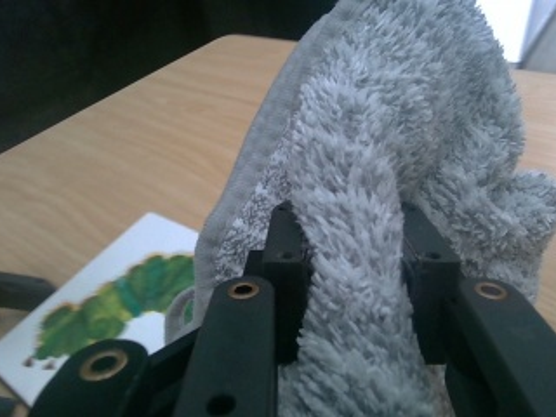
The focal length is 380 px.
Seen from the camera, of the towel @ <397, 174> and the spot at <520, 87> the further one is the spot at <520, 87>.
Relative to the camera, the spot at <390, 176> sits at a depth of 88 mm.
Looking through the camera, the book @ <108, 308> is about 235 mm away.
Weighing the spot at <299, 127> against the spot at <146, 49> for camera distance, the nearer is the spot at <299, 127>.
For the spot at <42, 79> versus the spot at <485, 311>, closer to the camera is the spot at <485, 311>.
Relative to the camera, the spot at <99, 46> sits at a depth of 1159 mm.
